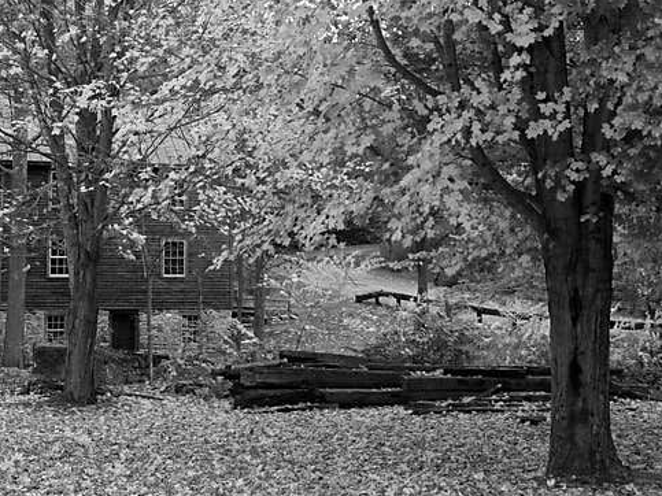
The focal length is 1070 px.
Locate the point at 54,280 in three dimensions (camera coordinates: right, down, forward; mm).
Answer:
(-7631, 895, 29209)

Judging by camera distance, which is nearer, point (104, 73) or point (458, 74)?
point (458, 74)

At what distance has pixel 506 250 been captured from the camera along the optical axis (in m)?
12.0

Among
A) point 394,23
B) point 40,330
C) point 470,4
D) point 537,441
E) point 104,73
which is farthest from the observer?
point 40,330

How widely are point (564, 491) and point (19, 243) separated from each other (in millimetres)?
11640

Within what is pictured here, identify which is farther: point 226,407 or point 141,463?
point 226,407

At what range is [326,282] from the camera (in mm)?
30038

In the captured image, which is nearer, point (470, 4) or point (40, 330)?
point (470, 4)

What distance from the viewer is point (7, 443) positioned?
37.8 ft

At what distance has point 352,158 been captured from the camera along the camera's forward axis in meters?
11.6

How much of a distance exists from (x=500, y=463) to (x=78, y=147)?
806 cm

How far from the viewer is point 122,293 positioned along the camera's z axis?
29.9 metres

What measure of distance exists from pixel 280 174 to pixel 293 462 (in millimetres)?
2886

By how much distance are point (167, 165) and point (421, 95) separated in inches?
221

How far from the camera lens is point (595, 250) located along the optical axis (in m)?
9.82

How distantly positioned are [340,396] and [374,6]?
850 centimetres

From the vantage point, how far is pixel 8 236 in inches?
724

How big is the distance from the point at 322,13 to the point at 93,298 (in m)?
9.24

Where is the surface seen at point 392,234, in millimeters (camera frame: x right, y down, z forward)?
(551, -120, 9705)

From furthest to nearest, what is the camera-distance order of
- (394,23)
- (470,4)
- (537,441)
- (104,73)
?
(104,73), (537,441), (394,23), (470,4)

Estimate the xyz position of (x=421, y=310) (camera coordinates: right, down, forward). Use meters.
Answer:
(1.81, 1.25, 21.85)

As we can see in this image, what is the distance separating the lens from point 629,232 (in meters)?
10.6

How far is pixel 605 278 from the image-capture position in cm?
988
